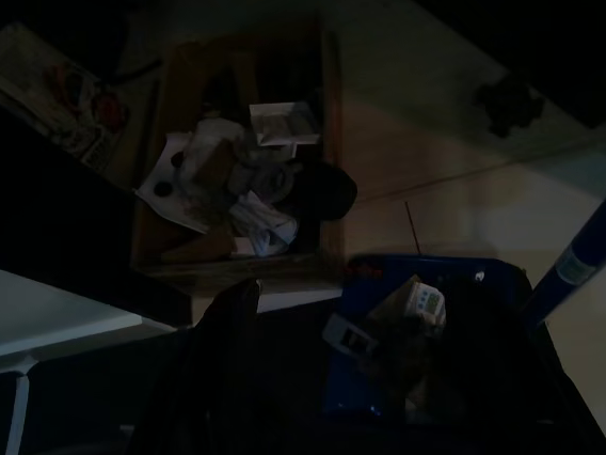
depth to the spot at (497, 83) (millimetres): 774
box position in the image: (332, 134)
